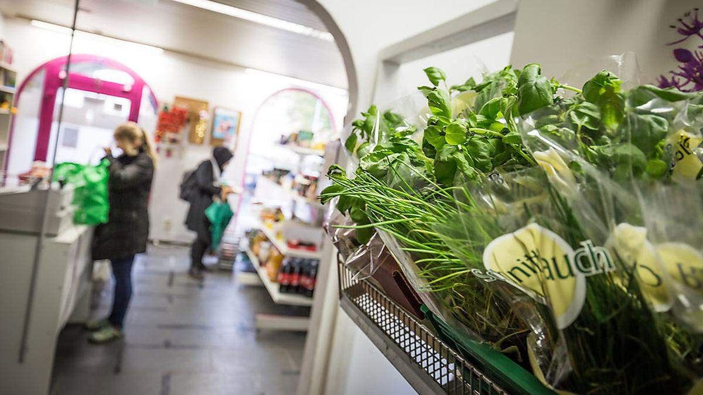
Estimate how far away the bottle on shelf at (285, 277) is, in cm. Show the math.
Edges: (289, 257), (281, 292)
Physical size ≈ 33.9 cm
Size in the image = sqrt((289 - 281)^2 + (292 - 257)^2) = 36 px
Focal length ≈ 480 px
Depth = focal length * physical size / size in the image = 480 * 33.9 / 36 = 452.0 cm
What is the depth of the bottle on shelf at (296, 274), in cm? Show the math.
Edges: (299, 259), (292, 293)
Physical size ≈ 33.0 cm
Size in the image = sqrt((299 - 292)^2 + (293 - 259)^2) = 35 px
Depth = focal length * physical size / size in the image = 480 * 33.0 / 35 = 452.6 cm
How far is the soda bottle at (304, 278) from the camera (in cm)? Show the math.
Edges: (306, 259), (300, 294)
Physical size ≈ 33.9 cm
Size in the image = sqrt((306 - 300)^2 + (294 - 259)^2) = 36 px
Depth = focal length * physical size / size in the image = 480 * 33.9 / 36 = 452.0 cm
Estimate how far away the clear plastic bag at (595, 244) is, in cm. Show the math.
Edges: (603, 98), (603, 394)
Physical size ≈ 24.4 cm
Size in the image = 394 - 98 = 296 px
Depth = focal length * physical size / size in the image = 480 * 24.4 / 296 = 39.6 cm
